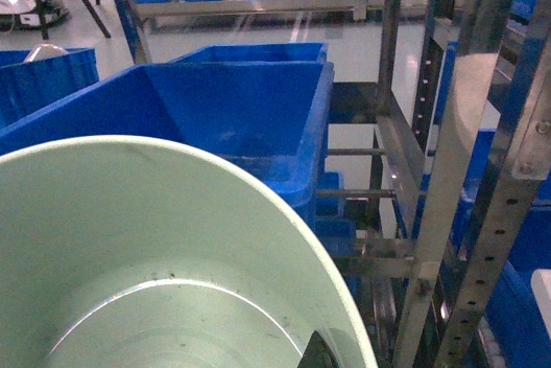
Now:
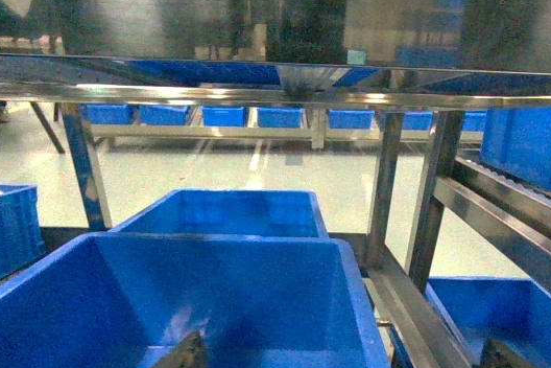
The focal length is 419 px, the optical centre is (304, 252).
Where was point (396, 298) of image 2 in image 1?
[393, 133]
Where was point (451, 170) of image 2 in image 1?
[448, 11]
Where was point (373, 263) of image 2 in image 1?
[381, 110]
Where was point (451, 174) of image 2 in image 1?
[448, 14]
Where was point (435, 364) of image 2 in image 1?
[406, 170]
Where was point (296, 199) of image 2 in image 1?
[311, 49]
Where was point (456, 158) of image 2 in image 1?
[455, 0]
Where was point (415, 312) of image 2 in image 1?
[403, 139]
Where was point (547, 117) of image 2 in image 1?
out of view
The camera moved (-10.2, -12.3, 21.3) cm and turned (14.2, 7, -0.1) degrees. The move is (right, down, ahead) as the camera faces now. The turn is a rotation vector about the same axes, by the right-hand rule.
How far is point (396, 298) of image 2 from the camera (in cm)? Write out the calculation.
Match in image 1: (393, 133)
Lens distortion: small
With the camera's turn undone = (393, 133) rotated by (-14.2, -7, 0.1) degrees = (338, 241)
Disparity in x = 338 − 396 = -58 px
Pixels from centre = 338 − 304 = 34 px
Depth = (focal length × move right − pixels from centre × move ahead) / disparity = (419 × (-10.2) − 34 × 21.3) / (-58) = (-4273.8 − 724.2) / (-58) = -4998 / (-58) = 86.2 cm
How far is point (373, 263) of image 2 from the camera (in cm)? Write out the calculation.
Match in image 1: (381, 110)
Lens distortion: small
With the camera's turn undone = (381, 110) rotated by (-14.2, -7, 0.1) degrees = (326, 220)
Disparity in x = 326 − 373 = -47 px
Pixels from centre = 326 − 304 = 22 px
Depth = (focal length × move right − pixels from centre × move ahead) / disparity = (419 × (-10.2) − 22 × 21.3) / (-47) = (-4273.8 − 468.6) / (-47) = -4742.4 / (-47) = 100.9 cm
